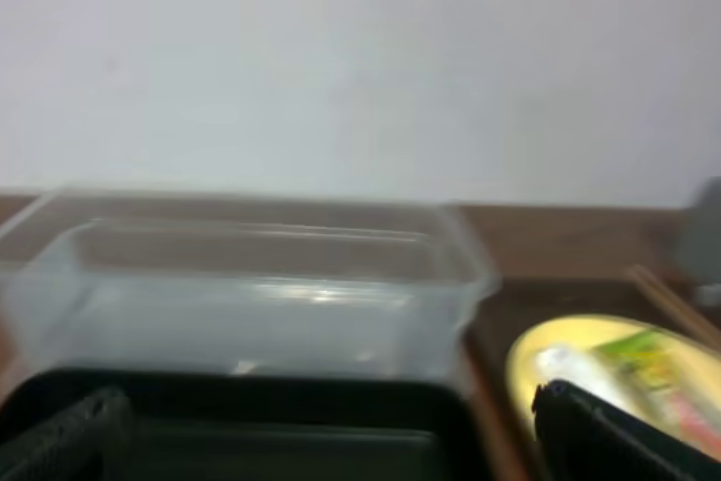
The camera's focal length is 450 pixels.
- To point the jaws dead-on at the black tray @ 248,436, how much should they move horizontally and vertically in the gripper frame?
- Shift 51 millimeters to the left and 158 millimeters down.
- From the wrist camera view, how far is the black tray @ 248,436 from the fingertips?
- 211 millimeters away.
